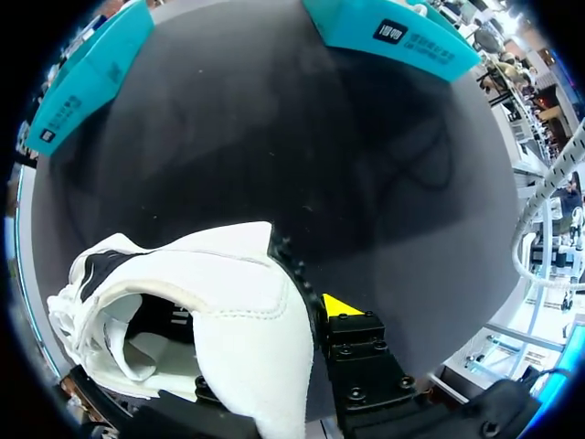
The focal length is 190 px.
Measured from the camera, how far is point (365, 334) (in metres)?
0.075

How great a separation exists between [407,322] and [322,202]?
21.9cm

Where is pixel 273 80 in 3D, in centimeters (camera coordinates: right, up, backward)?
(-4.4, 20.3, -21.3)

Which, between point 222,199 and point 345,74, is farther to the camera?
point 345,74

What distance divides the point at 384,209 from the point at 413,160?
0.327 feet

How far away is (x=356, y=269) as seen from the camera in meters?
0.222

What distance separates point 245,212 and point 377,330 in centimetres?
17.3

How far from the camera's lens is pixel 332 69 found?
22.9cm

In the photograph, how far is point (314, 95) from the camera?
0.728 ft

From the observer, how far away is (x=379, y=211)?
230mm

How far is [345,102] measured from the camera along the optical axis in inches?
9.02

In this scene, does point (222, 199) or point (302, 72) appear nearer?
point (222, 199)

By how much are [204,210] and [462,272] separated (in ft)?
1.374

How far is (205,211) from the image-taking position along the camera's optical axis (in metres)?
0.195

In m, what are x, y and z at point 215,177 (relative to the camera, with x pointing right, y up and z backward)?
(-0.103, 0.054, -0.198)

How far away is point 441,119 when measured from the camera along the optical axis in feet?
0.872

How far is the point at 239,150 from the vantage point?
0.204 m

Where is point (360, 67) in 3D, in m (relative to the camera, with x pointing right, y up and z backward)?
(0.095, 0.272, -0.239)

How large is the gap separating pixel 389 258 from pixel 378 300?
57 mm

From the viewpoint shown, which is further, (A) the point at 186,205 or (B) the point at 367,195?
(B) the point at 367,195

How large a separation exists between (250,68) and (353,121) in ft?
0.573
